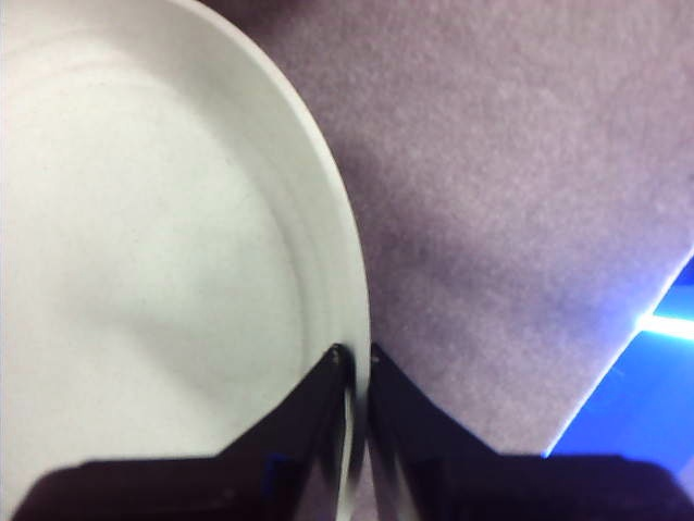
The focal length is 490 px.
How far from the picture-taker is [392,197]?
0.154 meters

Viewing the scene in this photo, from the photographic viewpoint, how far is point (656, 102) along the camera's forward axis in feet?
0.464

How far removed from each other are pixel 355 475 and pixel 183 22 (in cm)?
12.2

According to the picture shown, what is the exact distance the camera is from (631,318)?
0.145 metres

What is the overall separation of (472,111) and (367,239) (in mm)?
50

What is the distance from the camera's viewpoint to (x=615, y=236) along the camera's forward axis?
0.144m

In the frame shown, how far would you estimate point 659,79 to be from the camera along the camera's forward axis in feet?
0.463

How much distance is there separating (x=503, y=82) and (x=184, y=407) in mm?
144

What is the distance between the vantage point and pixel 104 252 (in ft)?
0.547

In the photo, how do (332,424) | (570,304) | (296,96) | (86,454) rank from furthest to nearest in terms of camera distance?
(86,454)
(570,304)
(296,96)
(332,424)

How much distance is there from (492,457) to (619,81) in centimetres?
13.0

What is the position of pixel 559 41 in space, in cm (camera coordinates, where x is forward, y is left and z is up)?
(14.5, -6.2, 6.4)

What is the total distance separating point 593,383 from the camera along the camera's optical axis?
148 millimetres

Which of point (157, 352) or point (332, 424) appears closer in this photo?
point (332, 424)

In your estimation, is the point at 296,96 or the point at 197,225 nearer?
the point at 296,96

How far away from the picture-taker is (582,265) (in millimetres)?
146

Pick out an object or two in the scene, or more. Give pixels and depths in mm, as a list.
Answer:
- plate (163, 273): 163 mm

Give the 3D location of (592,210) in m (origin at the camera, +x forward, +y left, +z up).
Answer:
(0.145, -0.072, 0.015)
